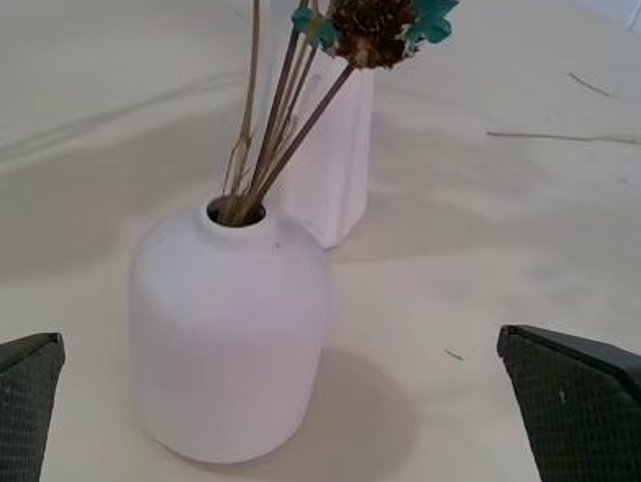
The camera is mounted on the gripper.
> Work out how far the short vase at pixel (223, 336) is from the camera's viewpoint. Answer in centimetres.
19.7 centimetres.
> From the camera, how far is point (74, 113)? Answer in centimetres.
43.0 centimetres.
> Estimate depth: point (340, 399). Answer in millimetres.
277 millimetres.
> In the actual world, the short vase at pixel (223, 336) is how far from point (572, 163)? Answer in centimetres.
35.9 centimetres.
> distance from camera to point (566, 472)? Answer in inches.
3.4 inches.
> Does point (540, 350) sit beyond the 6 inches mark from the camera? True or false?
False.
